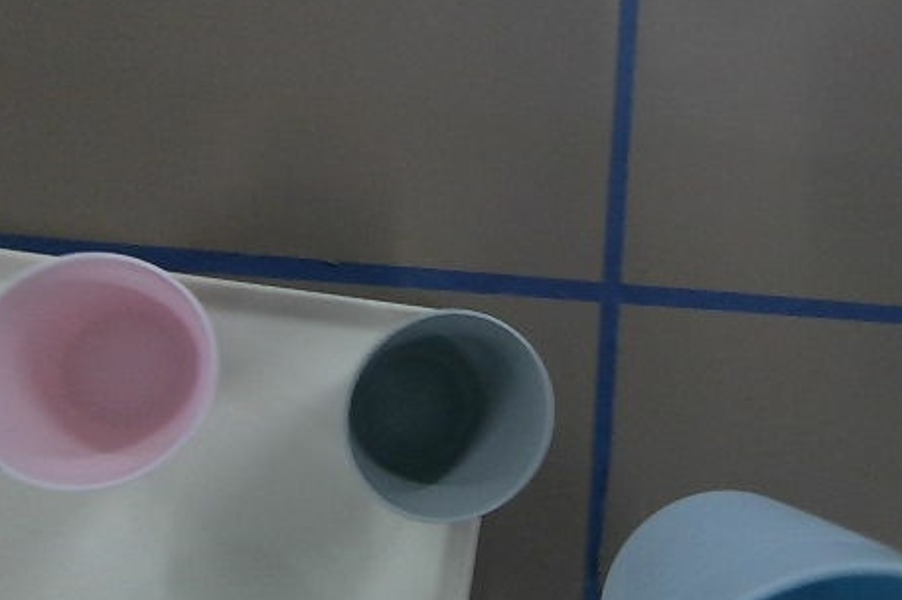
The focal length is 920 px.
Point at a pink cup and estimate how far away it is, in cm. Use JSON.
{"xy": [89, 362], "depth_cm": 36.2}
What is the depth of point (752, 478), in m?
0.458
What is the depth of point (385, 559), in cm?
39.1
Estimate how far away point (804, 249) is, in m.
0.481
